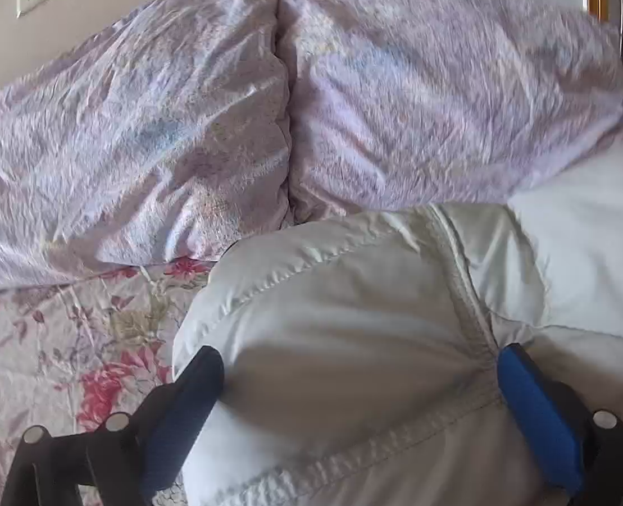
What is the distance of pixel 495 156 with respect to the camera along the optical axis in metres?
0.347

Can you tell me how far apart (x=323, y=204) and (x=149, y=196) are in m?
0.195

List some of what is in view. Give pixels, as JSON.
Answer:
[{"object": "bed", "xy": [54, 338]}, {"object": "white quilted jacket", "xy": [363, 338]}]

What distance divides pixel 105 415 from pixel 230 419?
0.660ft

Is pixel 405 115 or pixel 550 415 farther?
pixel 405 115

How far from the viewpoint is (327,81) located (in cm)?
35.2

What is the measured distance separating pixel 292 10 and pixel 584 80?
0.420 m

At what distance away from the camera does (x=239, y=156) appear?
1.156 feet

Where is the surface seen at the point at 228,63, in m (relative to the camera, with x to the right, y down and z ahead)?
(-0.096, -0.203, 0.325)

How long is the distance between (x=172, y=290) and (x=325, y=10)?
13.88 inches

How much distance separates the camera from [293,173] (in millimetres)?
380

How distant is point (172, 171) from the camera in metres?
0.332

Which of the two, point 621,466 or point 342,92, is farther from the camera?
point 342,92

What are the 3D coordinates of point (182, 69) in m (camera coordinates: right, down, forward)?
(-0.150, -0.201, 0.326)

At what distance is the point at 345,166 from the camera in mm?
367

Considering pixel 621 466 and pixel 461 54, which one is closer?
pixel 621 466

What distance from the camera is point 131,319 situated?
0.310 m

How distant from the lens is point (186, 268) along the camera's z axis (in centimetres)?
37.0
